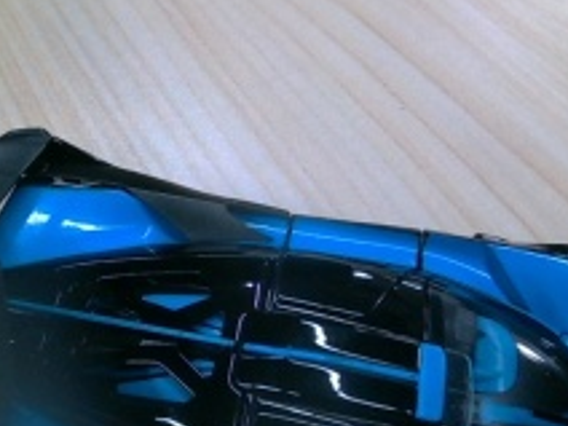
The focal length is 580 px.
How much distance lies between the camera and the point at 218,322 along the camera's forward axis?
9.0cm

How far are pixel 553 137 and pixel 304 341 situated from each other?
3.91 inches

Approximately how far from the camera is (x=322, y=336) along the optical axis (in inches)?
3.50

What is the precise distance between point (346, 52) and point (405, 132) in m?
0.03

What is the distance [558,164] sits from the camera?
0.15 m

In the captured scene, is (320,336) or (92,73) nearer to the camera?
(320,336)

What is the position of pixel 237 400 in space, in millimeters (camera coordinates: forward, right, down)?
(84, -7, 28)

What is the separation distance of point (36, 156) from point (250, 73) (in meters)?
0.07

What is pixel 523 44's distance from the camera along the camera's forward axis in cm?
16.9

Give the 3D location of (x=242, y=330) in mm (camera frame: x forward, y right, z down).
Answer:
(89, -7, 18)

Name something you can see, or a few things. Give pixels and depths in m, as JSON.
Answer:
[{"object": "car", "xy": [279, 379], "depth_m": 0.085}]

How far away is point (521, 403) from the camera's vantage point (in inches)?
3.75

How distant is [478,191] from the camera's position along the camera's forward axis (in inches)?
5.67

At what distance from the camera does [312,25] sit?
17.0cm

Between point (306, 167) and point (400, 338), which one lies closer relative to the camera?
point (400, 338)

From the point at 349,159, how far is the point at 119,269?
0.07 metres

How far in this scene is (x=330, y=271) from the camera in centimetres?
9.6
